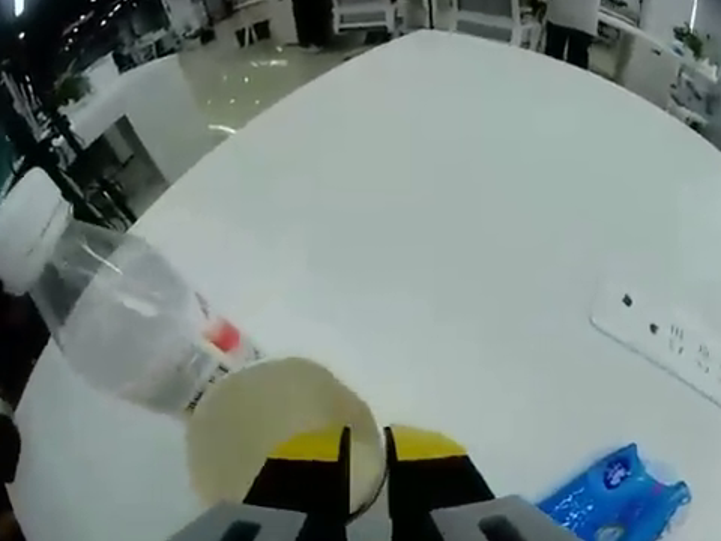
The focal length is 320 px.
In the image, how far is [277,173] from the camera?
31.3 centimetres

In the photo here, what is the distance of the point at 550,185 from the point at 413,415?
0.790ft

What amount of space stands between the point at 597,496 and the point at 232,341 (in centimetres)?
21.0

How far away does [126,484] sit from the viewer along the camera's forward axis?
150 mm

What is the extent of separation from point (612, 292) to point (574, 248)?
4.8cm

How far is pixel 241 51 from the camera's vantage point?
11.459 ft

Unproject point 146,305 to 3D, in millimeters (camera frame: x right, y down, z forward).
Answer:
(-70, 10, 87)

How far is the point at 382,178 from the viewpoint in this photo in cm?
28.4

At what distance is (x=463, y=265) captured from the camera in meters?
0.220

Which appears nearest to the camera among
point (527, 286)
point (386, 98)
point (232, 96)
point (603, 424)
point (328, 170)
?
point (603, 424)

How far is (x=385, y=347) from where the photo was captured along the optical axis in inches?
7.64

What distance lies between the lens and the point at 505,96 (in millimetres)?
364

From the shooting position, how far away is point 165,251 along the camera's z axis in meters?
0.277

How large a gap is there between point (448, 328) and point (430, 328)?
1.2 cm

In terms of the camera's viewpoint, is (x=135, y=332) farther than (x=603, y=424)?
No

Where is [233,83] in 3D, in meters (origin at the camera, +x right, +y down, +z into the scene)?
(-1.283, -1.923, 2.651)

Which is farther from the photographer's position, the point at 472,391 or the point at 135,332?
the point at 472,391
